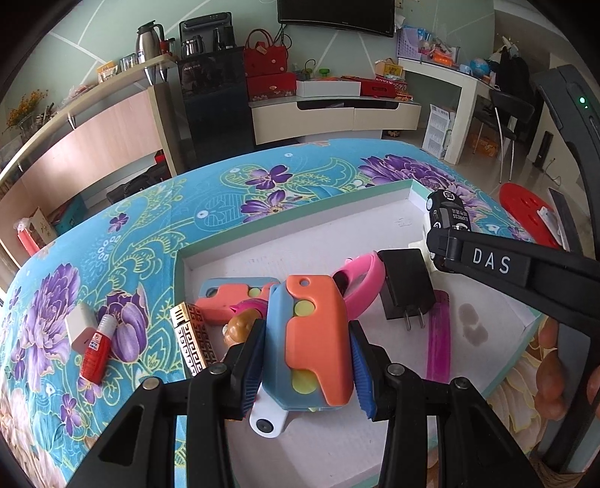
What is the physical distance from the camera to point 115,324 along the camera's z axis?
172mm

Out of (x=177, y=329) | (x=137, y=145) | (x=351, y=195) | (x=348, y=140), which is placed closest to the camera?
(x=177, y=329)

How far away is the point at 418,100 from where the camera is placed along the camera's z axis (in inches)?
60.10

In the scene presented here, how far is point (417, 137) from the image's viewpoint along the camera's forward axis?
163.5cm

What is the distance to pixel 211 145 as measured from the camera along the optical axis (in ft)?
3.392

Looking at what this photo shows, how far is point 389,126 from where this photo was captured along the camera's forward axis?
1.403m

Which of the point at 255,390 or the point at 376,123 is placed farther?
the point at 376,123

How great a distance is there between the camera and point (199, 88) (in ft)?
2.545

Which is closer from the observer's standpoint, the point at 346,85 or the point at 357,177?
the point at 357,177

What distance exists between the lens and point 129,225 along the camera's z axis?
26.1 centimetres

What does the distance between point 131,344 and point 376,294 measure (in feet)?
0.728

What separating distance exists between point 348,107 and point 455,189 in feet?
4.044

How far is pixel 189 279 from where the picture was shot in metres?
0.204

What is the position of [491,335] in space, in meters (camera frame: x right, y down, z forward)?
(0.174, 0.065, 0.155)

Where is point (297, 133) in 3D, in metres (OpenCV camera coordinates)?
(-0.039, -0.784, 1.213)

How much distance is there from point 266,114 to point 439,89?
1.860 meters

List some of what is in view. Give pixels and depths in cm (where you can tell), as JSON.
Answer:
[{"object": "pink cutter", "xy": [360, 278]}, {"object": "black plug adapter", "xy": [407, 289], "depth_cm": 16.2}, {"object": "car", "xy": [448, 214], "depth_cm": 14.9}, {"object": "red bottle", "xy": [96, 349]}, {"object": "orange-and-blue plastic toy", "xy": [315, 349], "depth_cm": 9.4}, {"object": "white tray", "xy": [293, 240], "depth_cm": 23.6}]

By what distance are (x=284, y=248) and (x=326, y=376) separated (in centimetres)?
15.8
